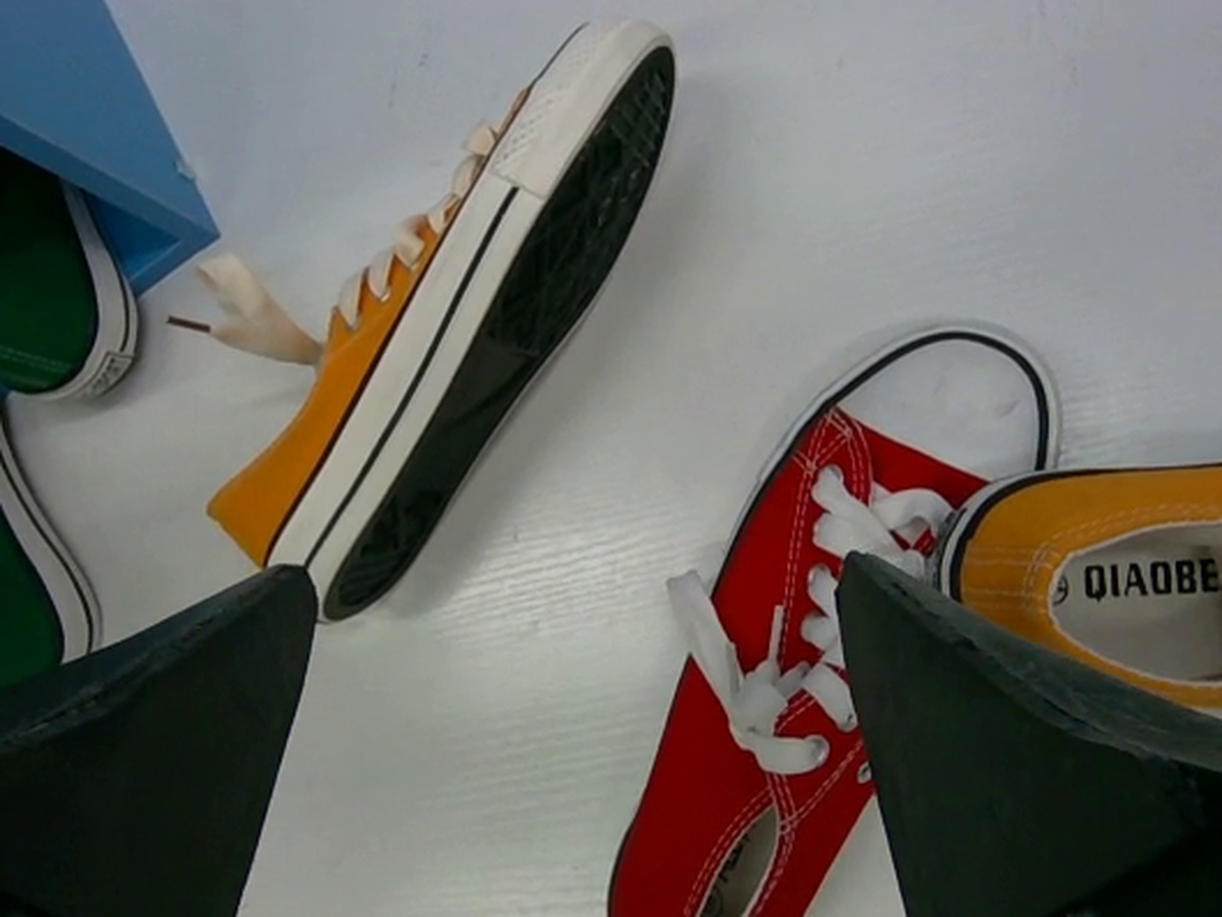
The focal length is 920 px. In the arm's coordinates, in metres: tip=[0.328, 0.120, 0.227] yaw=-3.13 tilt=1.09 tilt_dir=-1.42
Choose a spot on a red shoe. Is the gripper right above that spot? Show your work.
Red shoe: pixel (756, 793)
Spot straight below the gripper: (723, 615)
Error right in the picture ≈ 0.010 m
Error up in the picture ≈ -0.054 m
Picture right, in the arm's axes = (cos(yaw), sin(yaw)) = (cos(-3.13), sin(-3.13)) = (-1.000, -0.012)
Picture up, in the arm's axes = (-sin(yaw), cos(yaw)) = (0.012, -1.000)
Move = error right × picture right + error up × picture up = 0.010 × (-1.000, -0.012) + (-0.054) × (0.012, -1.000) = (-0.011, 0.054) m
Goal = tip + move = (0.328, 0.120) + (-0.011, 0.054) = (0.317, 0.174) m
Length of the move = √((-0.011)² + 0.054²) = 0.055 m
Lined up (within 0.02 m)? 0.055 ≥ 0.02, so no
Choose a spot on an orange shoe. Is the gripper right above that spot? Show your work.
Orange shoe: pixel (453, 317)
Spot straight below the gripper: (723, 615)
Error right in the picture ≈ -0.076 m
Error up in the picture ≈ 0.094 m
Picture right, in the arm's axes = (cos(yaw), sin(yaw)) = (cos(-3.13), sin(-3.13)) = (-1.000, -0.012)
Picture up, in the arm's axes = (-sin(yaw), cos(yaw)) = (0.012, -1.000)
Move = error right × picture right + error up × picture up = -0.076 × (-1.000, -0.012) + 0.094 × (0.012, -1.000) = (0.077, -0.093) m
Goal = tip + move = (0.328, 0.120) + (0.077, -0.093) = (0.405, 0.027) m
Length of the move = √(0.077² + (-0.093)²) = 0.121 m
Lined up (within 0.02 m)? 0.121 ≥ 0.02, so no
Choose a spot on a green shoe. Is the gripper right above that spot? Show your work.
Green shoe: pixel (24, 294)
Spot straight below the gripper: (723, 615)
Error right in the picture ≈ -0.273 m
Error up in the picture ≈ 0.131 m
Picture right, in the arm's axes = (cos(yaw), sin(yaw)) = (cos(-3.13), sin(-3.13)) = (-1.000, -0.012)
Picture up, in the arm's axes = (-sin(yaw), cos(yaw)) = (0.012, -1.000)
Move = error right × picture right + error up × picture up = -0.273 × (-1.000, -0.012) + 0.131 × (0.012, -1.000) = (0.275, -0.128) m
Goal = tip + move = (0.328, 0.120) + (0.275, -0.128) = (0.603, -0.008) m
Length of the move = √(0.275² + (-0.128)²) = 0.303 m
Lined up (within 0.02 m)? 0.303 ≥ 0.02, so no
